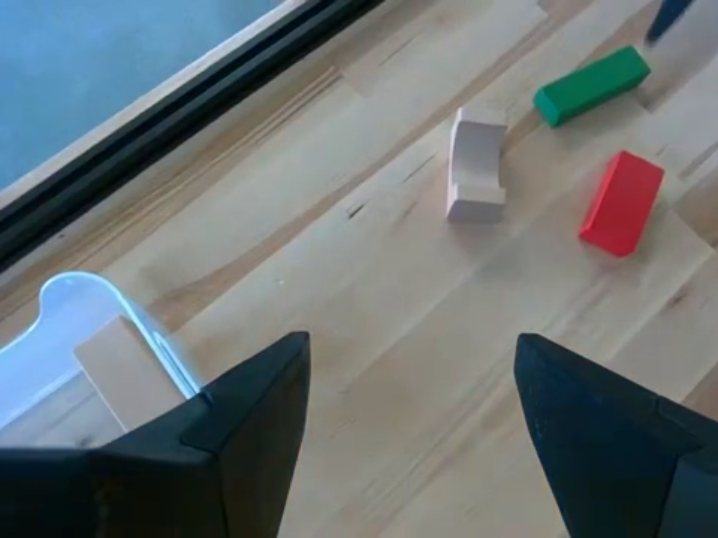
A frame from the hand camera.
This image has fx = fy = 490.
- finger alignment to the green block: Right: 149 millimetres, then up: 72 millimetres.
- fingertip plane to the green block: 250 millimetres.
